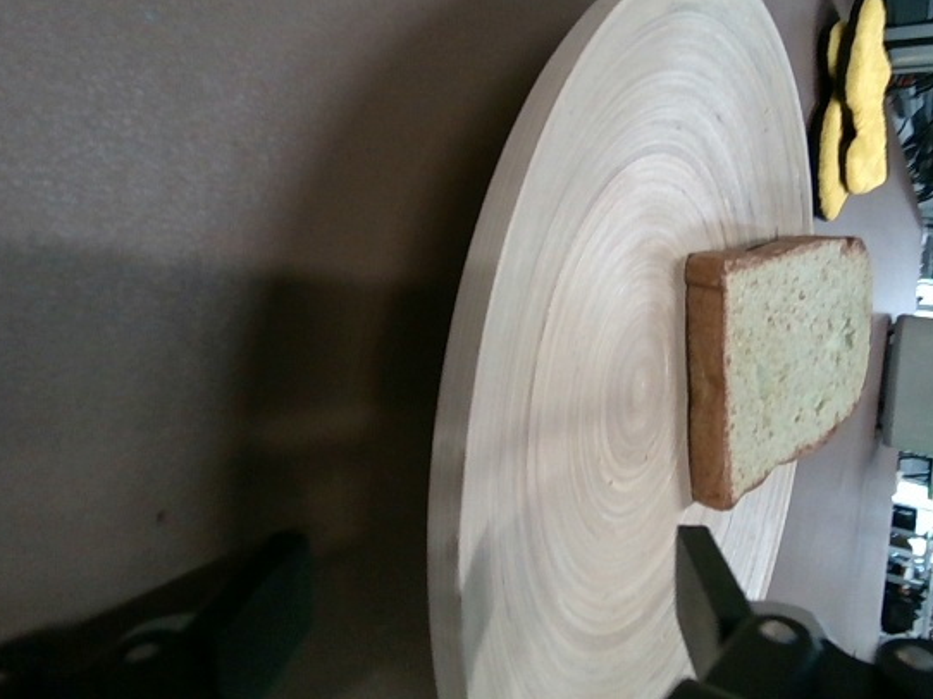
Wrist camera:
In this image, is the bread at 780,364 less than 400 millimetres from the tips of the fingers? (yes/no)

yes

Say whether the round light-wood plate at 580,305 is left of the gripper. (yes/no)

no

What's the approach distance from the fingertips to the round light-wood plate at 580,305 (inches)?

2 inches

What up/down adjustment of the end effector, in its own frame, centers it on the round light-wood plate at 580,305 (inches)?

up 2 inches

